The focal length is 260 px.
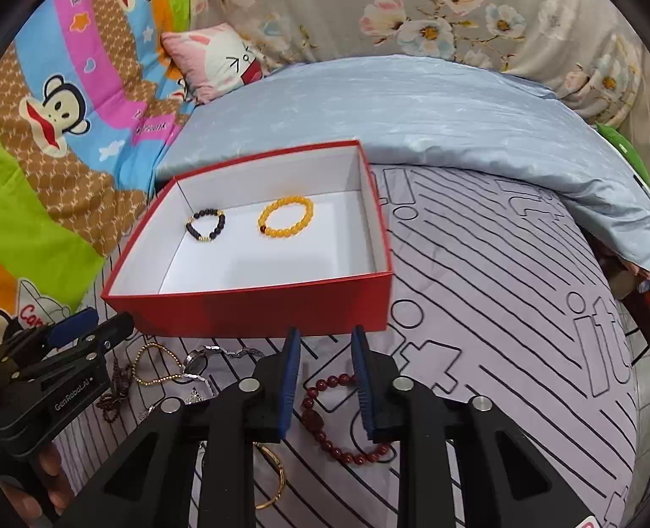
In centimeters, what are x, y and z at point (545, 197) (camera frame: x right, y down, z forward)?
(31.0, -9.6, 26.2)

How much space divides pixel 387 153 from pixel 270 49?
3.092 ft

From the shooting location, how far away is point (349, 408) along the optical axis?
15.2 cm

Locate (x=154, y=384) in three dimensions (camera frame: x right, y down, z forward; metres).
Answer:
(-0.148, 0.103, 0.174)

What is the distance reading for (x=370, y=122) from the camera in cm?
35.8

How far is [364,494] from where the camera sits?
0.11m

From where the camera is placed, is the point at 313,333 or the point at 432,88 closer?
the point at 313,333

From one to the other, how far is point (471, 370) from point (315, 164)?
0.809 feet

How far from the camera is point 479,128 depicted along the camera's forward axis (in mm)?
334

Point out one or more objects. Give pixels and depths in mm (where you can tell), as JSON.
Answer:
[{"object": "red bead bracelet", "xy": [342, 417]}, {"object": "bed sheet", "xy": [514, 282], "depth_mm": 187}]

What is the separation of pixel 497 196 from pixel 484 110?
301mm

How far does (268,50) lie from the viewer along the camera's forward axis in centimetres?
80.7

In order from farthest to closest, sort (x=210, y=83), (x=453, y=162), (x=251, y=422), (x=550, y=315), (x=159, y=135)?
(x=210, y=83), (x=159, y=135), (x=453, y=162), (x=550, y=315), (x=251, y=422)

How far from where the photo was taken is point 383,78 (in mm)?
596

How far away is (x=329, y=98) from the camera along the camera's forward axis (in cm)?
47.9

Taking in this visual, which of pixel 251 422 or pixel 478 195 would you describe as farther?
pixel 478 195

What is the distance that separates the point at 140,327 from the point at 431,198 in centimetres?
32.6

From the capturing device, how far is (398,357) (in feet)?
0.55
